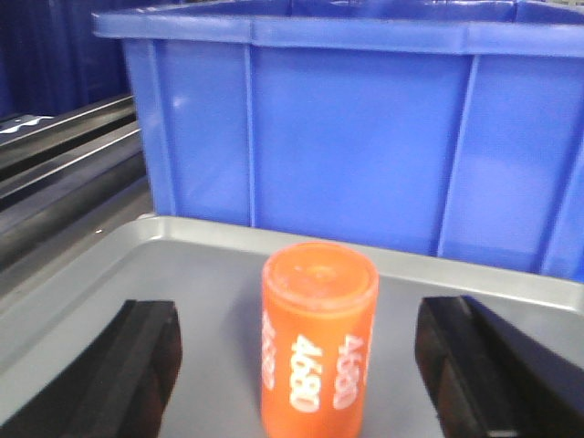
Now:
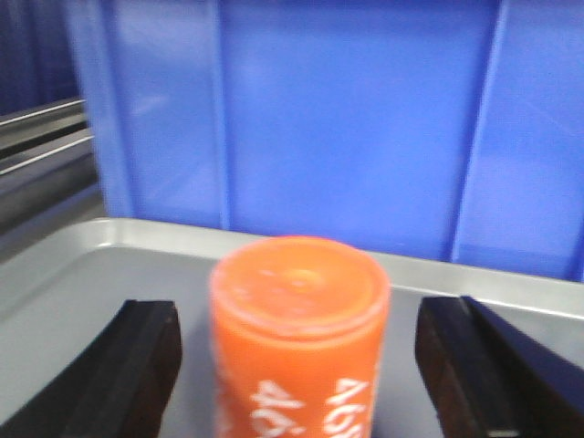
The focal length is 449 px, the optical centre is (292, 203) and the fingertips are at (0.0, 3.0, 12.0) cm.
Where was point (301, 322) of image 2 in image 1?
[321, 301]
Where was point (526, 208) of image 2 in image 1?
[499, 211]
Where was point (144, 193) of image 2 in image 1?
[186, 195]
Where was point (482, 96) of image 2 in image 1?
[460, 121]
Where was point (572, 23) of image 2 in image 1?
[531, 70]
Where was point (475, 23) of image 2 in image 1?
[453, 70]
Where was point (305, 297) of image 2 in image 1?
[323, 285]
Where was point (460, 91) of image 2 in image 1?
[442, 117]
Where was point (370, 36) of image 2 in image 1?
[370, 77]
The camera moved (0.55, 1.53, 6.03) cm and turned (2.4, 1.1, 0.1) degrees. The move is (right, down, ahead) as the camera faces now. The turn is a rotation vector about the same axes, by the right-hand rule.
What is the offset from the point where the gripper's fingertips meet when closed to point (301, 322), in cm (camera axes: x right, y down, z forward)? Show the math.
In image 1: (321, 301)
Lens distortion: small
With the camera's turn undone = (321, 301) rotated by (-2.4, -1.1, -0.1) degrees = (313, 321)
Shift in x = 313 − 301 = 12 px
Pixels from centre = 313 − 292 = 21 px
Depth = (focal length × move right − pixels from centre × move ahead) ÷ shift = (449 × 0.55 − 21 × 6.03) ÷ 12 = (246.95 − 126.63) ÷ 12 = 120.32 ÷ 12 = 10.0 cm
Right of the camera = (x − centre x) × depth ÷ focal length = (301 − 292) × 10.0 ÷ 449 = 0.2 cm
Down from the camera = (y − centre y) × depth ÷ focal length = (322 − 203) × 10.0 ÷ 449 = 2.7 cm
Offset = (right, down, depth) − fingertips = (0.2, 2.7, 10.0) − (0.0, 3.0, 12.0) = (0.2, -0.3, -2.0) cm
Would closing now pinch that exact spot? maybe
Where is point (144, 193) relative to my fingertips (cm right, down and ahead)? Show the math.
In image 1: (186, 195)
Lens distortion: small
With the camera's turn undone = (186, 195) rotated by (-2.4, -1.1, -0.1) degrees = (177, 214)
Shift in x = 177 − 144 = 33 px
Pixels from centre = 177 − 292 = -115 px
Depth = (focal length × move right − pixels from centre × move ahead) ÷ shift = (449 × 0.55 − (-115) × 6.03) ÷ 33 = (246.95 − (-693.45)) ÷ 33 = 940.4 ÷ 33 = 28.5 cm
Right of the camera = (x − centre x) × depth ÷ focal length = (144 − 292) × 28.5 ÷ 449 = -9.4 cm
Down from the camera = (y − centre y) × depth ÷ focal length = (193 − 203) × 28.5 ÷ 449 = -0.6 cm
Offset = (right, down, depth) − fingertips = (-9.4, -0.6, 28.5) − (0.0, 3.0, 12.0) = (-9.4, -3.6, 16.5) cm
Would closing now pinch that exact spot? no
